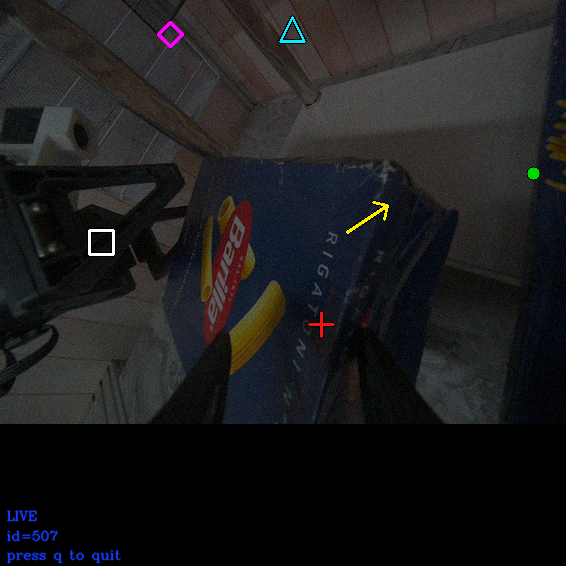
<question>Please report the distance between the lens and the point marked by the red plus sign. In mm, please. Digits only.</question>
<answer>82</answer>
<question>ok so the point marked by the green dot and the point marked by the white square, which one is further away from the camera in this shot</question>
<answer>point marked by the green dot</answer>
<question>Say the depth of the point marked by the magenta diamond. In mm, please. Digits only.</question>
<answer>550</answer>
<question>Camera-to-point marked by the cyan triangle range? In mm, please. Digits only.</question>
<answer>466</answer>
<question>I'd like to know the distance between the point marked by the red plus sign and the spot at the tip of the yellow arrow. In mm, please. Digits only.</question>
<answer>44</answer>
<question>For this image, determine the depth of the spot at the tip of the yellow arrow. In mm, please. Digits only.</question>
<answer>74</answer>
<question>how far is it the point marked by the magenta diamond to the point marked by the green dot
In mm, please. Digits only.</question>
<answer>688</answer>
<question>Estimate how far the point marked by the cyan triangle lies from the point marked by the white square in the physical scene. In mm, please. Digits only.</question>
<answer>505</answer>
